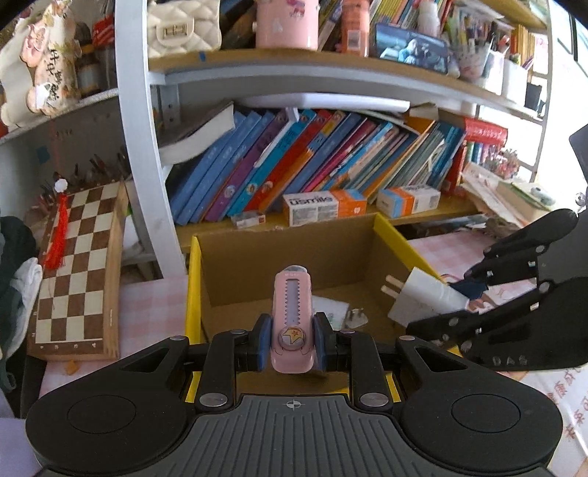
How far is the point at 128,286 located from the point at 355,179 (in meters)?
0.46

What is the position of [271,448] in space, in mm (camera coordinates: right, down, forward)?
(-5, 39, 45)

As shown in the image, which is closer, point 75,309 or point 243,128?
point 75,309

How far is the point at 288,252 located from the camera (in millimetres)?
349

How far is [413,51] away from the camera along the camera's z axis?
33.8cm

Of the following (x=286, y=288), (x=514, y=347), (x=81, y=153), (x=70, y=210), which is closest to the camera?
(x=514, y=347)

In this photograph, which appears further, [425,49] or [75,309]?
[425,49]

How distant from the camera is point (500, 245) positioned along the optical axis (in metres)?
0.16

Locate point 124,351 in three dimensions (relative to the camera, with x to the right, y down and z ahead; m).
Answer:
(-0.225, 0.130, 0.294)

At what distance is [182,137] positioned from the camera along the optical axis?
0.35m

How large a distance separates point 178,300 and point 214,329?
82mm

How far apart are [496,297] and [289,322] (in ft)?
1.40

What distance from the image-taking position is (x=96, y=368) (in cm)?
26.5

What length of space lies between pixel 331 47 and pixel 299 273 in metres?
0.41

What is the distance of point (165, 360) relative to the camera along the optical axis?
7.5 centimetres

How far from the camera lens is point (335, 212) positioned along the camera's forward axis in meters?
0.48

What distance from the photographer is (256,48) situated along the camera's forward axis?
28.8cm

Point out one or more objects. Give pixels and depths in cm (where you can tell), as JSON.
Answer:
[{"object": "box", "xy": [194, 294], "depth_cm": 23.5}, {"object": "pink cutter", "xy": [293, 316]}]
